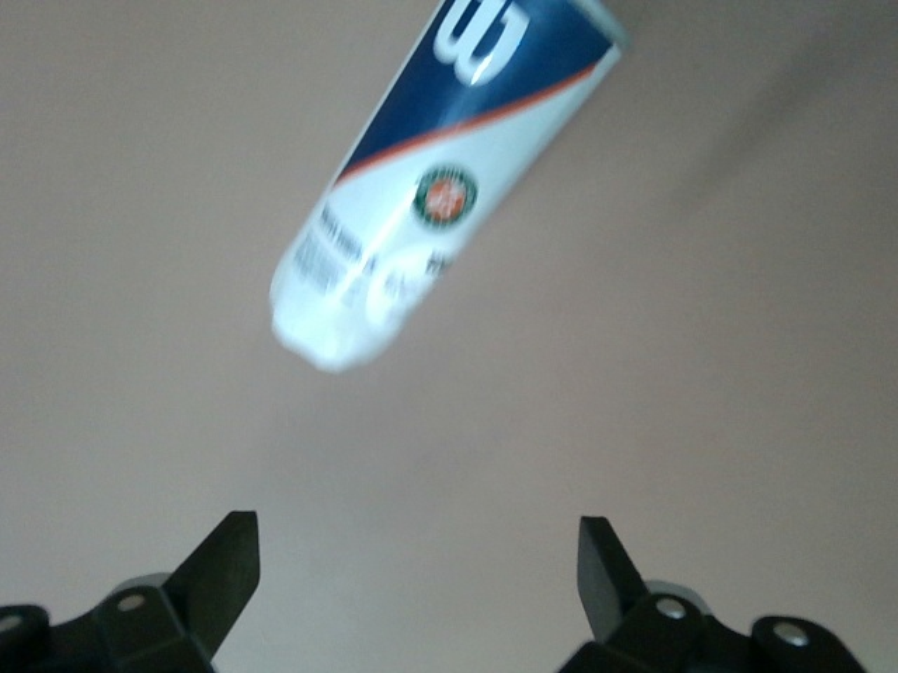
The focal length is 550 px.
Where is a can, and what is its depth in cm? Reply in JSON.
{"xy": [497, 73], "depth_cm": 20.9}
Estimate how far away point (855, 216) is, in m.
0.28
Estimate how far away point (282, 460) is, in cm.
42.1
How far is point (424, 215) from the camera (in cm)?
24.3
